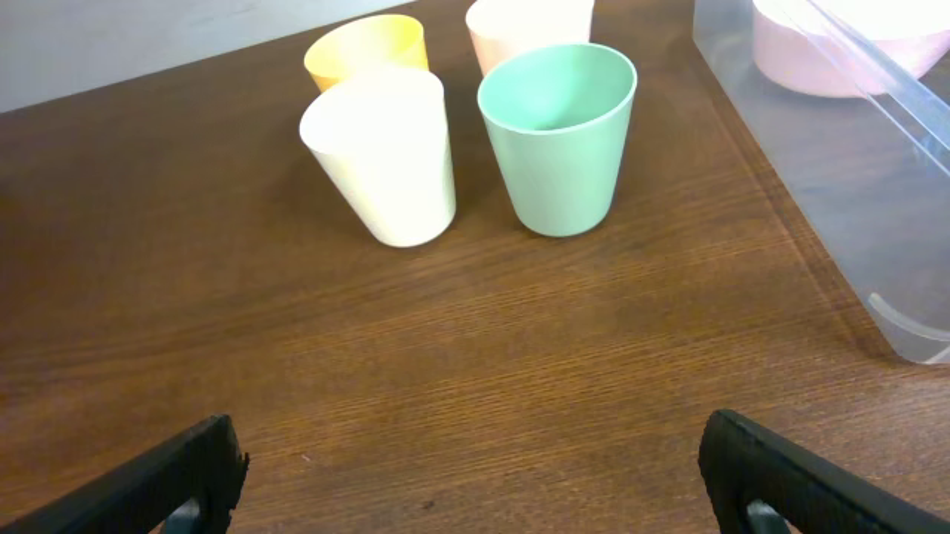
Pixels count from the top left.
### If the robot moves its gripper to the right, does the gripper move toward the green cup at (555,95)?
yes

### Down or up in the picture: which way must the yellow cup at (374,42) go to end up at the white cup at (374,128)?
down

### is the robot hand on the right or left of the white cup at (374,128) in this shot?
right

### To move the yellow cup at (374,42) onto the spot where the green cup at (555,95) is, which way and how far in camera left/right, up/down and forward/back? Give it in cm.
11.4 cm to the right, then 5.7 cm down, then 5.5 cm back

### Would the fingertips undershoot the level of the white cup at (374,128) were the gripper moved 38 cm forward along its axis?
no

